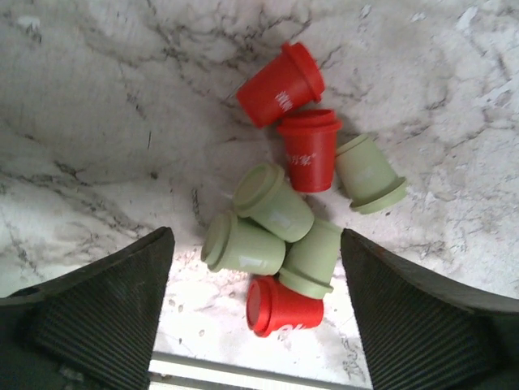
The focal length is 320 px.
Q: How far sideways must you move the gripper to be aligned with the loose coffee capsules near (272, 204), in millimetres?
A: Right by 13 mm.
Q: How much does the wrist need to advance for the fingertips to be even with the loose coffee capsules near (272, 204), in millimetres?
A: 24 mm.
